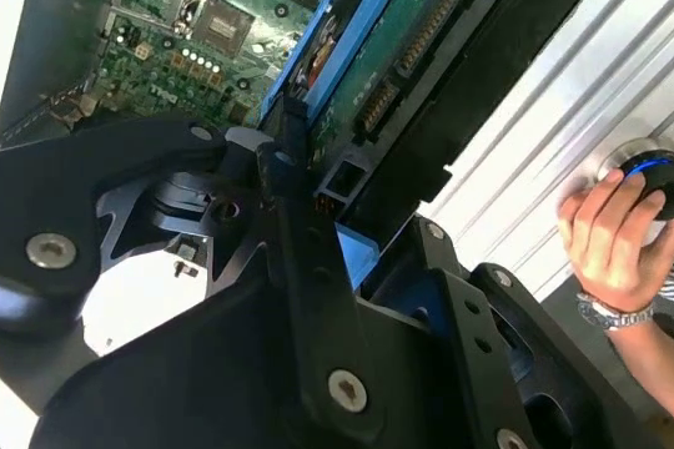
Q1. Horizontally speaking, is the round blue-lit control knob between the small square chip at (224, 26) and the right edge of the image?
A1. yes

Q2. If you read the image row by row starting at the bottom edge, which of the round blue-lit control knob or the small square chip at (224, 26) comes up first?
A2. the round blue-lit control knob

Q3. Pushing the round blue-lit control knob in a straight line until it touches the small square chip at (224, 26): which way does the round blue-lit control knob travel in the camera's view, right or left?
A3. left

